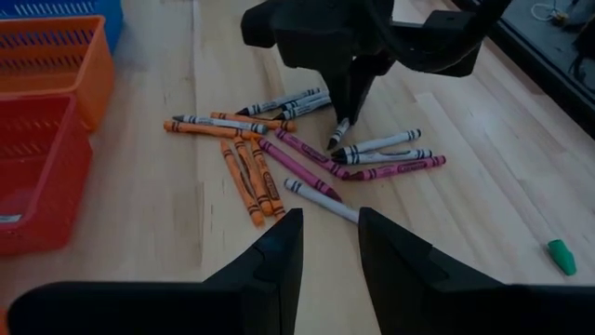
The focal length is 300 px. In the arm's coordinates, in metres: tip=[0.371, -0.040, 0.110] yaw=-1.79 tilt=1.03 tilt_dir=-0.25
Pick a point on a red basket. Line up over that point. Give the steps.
Red basket: pixel (30, 152)
Where the gripper would land: (307, 305)
Error right in the picture ≈ -0.238 m
Error up in the picture ≈ 0.118 m
Picture right, in the arm's axes = (cos(yaw), sin(yaw)) = (cos(-1.79), sin(-1.79)) = (-0.217, -0.976)
Picture up, in the arm's axes = (-sin(yaw), cos(yaw)) = (0.976, -0.217)
Move = error right × picture right + error up × picture up = -0.238 × (-0.217, -0.976) + 0.118 × (0.976, -0.217) = (0.167, 0.207) m
New position = tip + move = (0.371, -0.040) + (0.167, 0.207) = (0.538, 0.167) m
Length of the move = √(0.167² + 0.207²) = 0.266 m
Lined up before the move (within 0.02 m)? 0.266 ≥ 0.02, so no
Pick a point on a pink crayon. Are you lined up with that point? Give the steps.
Pink crayon: pixel (312, 180)
Where the gripper would land: (307, 305)
Error right in the picture ≈ 0.004 m
Error up in the picture ≈ 0.095 m
Picture right, in the arm's axes = (cos(yaw), sin(yaw)) = (cos(-1.79), sin(-1.79)) = (-0.217, -0.976)
Picture up, in the arm's axes = (-sin(yaw), cos(yaw)) = (0.976, -0.217)
Move = error right × picture right + error up × picture up = 0.004 × (-0.217, -0.976) + 0.095 × (0.976, -0.217) = (0.092, -0.025) m
New position = tip + move = (0.371, -0.040) + (0.092, -0.025) = (0.463, -0.065) m
Length of the move = √(0.092² + (-0.025)²) = 0.095 m
Lined up (within 0.02 m)? 0.095 ≥ 0.02, so no
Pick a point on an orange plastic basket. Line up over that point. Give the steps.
Orange plastic basket: pixel (57, 61)
Where the gripper would land: (307, 305)
Error right in the picture ≈ -0.261 m
Error up in the picture ≈ 0.229 m
Picture right, in the arm's axes = (cos(yaw), sin(yaw)) = (cos(-1.79), sin(-1.79)) = (-0.217, -0.976)
Picture up, in the arm's axes = (-sin(yaw), cos(yaw)) = (0.976, -0.217)
Move = error right × picture right + error up × picture up = -0.261 × (-0.217, -0.976) + 0.229 × (0.976, -0.217) = (0.280, 0.205) m
New position = tip + move = (0.371, -0.040) + (0.280, 0.205) = (0.651, 0.165) m
Length of the move = √(0.280² + 0.205²) = 0.347 m
Lined up before the move (within 0.02 m)? 0.347 ≥ 0.02, so no
